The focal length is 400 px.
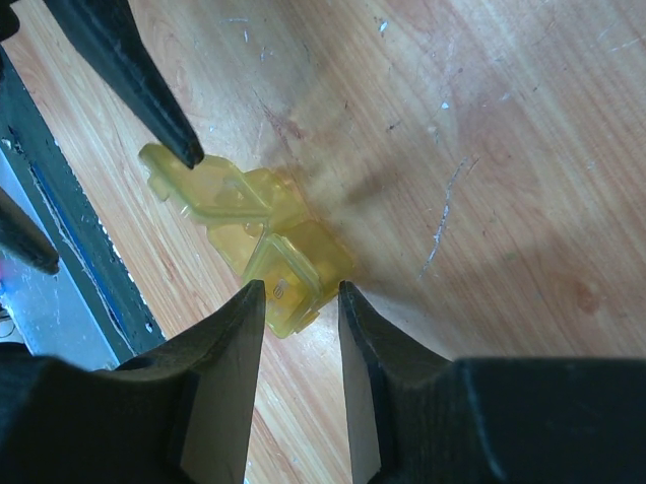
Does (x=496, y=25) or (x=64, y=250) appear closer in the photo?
(x=496, y=25)

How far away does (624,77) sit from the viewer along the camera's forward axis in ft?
0.278

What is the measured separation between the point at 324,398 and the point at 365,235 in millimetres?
92

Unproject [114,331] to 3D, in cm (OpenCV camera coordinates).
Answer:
(-18.4, 7.9, 34.5)

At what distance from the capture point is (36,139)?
319 mm

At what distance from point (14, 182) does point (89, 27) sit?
1.308 feet

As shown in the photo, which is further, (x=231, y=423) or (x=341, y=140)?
(x=341, y=140)

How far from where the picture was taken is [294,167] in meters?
0.153

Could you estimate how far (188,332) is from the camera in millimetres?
95

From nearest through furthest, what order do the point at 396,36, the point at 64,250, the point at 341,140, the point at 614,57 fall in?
1. the point at 614,57
2. the point at 396,36
3. the point at 341,140
4. the point at 64,250

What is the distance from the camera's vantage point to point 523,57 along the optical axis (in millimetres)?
95

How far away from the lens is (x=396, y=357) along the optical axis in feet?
0.258

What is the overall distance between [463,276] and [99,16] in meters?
0.117

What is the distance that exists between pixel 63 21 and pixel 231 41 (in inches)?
2.49

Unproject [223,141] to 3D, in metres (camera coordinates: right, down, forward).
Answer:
(-0.044, -0.044, 0.174)

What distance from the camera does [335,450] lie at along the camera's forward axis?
0.199 metres

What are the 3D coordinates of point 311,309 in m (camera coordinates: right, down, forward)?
(-0.004, 0.024, 0.138)

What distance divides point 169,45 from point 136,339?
0.788 ft

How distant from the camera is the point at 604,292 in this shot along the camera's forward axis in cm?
10.1

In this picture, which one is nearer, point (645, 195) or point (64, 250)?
point (645, 195)

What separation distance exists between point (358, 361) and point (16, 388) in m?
0.061

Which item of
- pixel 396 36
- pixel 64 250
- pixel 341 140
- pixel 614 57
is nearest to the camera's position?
pixel 614 57

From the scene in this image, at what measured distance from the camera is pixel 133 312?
0.310 meters
